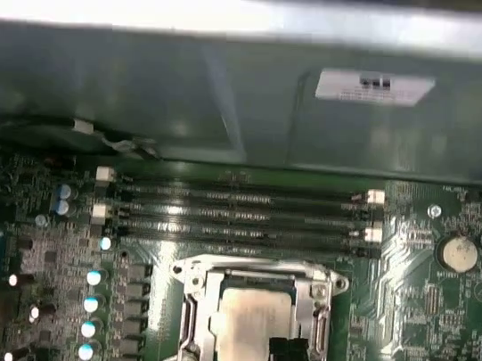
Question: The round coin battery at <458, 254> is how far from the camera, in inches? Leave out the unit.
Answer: 7.8

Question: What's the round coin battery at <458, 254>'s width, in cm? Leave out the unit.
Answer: 2.3

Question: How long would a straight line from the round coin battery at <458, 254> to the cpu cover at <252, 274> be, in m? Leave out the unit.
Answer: 0.117

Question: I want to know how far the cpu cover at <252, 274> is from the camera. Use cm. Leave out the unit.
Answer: 20.0

